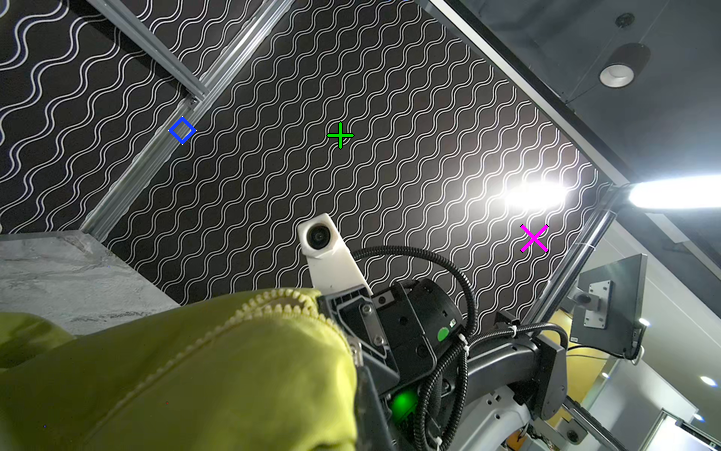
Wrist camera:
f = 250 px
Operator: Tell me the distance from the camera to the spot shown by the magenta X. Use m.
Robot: 0.627 meters.
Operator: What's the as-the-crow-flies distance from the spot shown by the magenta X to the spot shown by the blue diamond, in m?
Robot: 0.876 meters.
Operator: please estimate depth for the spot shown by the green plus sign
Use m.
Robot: 0.607 meters.
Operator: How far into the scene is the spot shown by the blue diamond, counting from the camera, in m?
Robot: 0.571 meters.
